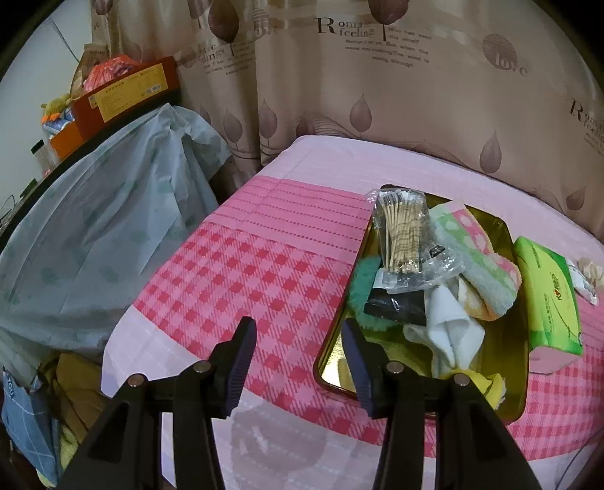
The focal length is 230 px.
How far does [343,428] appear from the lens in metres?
0.143

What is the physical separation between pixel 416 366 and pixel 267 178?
1.148ft

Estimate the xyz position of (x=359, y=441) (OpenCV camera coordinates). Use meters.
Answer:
(0.047, 0.140, 0.133)

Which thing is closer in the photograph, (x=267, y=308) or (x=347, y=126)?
(x=267, y=308)

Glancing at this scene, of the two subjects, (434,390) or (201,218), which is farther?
(201,218)

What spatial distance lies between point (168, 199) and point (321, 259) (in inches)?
21.46

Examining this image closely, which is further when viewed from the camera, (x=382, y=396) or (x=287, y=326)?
(x=287, y=326)

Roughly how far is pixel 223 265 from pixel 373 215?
0.175 metres

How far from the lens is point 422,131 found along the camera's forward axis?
0.371 m

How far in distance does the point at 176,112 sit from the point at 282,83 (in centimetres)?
39.7

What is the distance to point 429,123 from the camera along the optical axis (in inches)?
13.77

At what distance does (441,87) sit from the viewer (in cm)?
28.1

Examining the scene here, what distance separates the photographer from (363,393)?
7.5 cm

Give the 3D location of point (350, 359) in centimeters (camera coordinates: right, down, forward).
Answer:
(2.4, 4.6, 9.8)

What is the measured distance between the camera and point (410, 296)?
16.3 centimetres

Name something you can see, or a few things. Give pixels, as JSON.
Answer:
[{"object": "rectangular gold metal tray", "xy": [518, 361]}]

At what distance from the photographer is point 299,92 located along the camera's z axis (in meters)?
0.425

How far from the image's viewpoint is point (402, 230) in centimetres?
19.0
